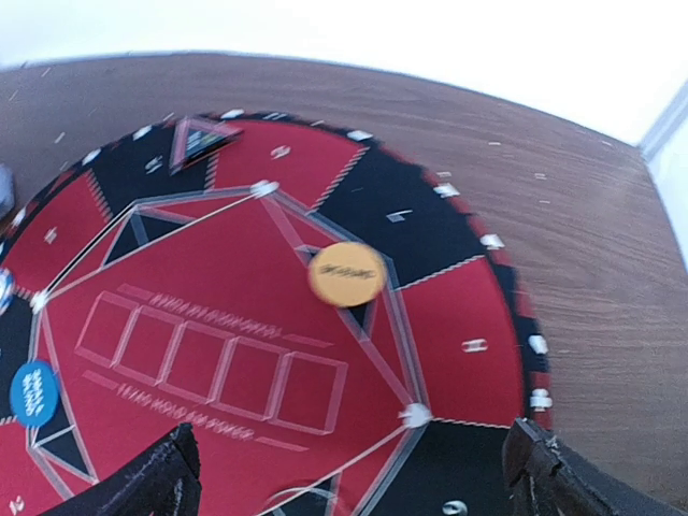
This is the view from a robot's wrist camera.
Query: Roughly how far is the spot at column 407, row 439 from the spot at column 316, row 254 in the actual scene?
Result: 0.140 m.
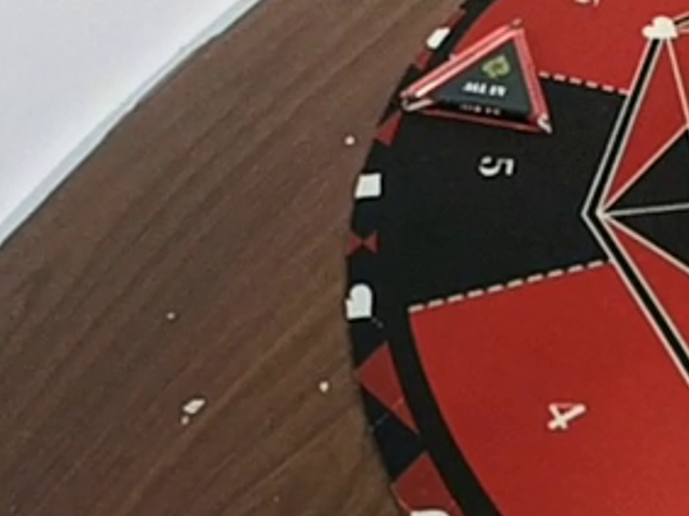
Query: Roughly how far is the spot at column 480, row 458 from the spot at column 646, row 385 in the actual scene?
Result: 0.062 m.
